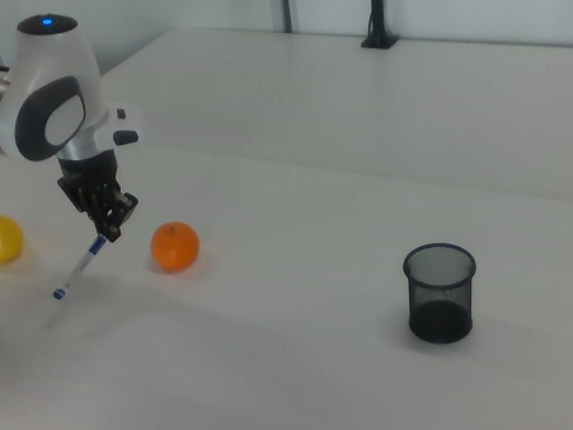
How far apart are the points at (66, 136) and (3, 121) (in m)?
0.076
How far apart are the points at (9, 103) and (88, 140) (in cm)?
14.4
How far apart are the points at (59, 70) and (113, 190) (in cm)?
22.1
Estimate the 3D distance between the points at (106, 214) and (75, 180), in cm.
8.4
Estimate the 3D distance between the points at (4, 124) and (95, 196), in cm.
23.1
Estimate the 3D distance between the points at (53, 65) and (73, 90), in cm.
3.6
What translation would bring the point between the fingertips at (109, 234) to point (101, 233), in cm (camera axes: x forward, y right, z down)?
-0.5, -1.2, -0.2
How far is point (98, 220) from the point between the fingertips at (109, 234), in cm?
3.2
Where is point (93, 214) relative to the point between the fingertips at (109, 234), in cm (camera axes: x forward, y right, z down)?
-3.4, -1.7, -3.1
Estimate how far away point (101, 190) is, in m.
1.073
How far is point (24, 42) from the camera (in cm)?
89.7
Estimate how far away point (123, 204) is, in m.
1.069
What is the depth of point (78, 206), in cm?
113.6
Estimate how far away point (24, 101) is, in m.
0.864
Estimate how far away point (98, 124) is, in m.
0.992
